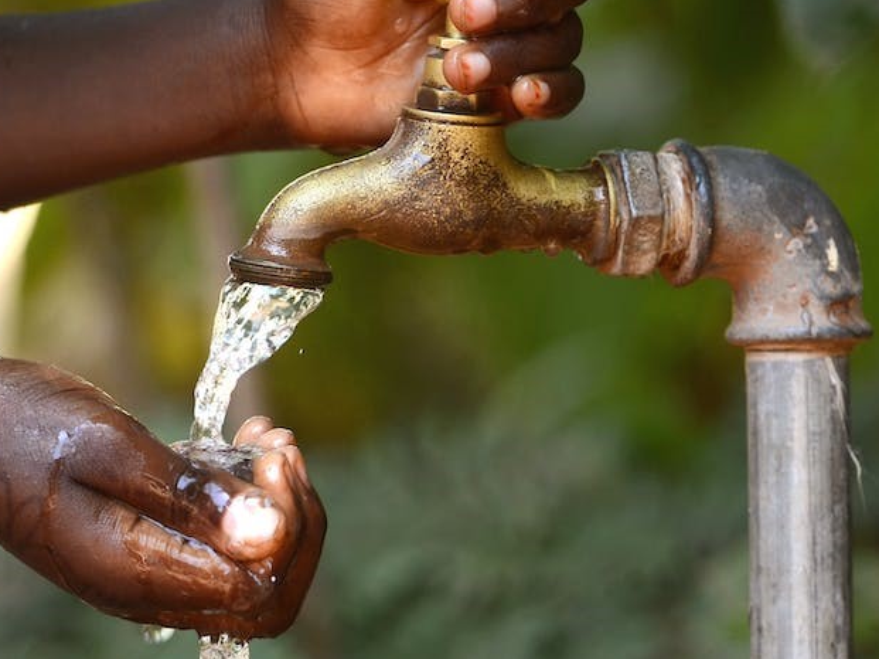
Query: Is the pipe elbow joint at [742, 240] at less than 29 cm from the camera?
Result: no
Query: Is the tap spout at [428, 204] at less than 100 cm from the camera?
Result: yes
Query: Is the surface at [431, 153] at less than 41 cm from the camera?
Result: no
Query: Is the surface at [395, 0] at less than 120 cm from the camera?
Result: yes
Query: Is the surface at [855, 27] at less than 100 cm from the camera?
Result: yes
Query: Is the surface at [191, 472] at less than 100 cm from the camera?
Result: yes
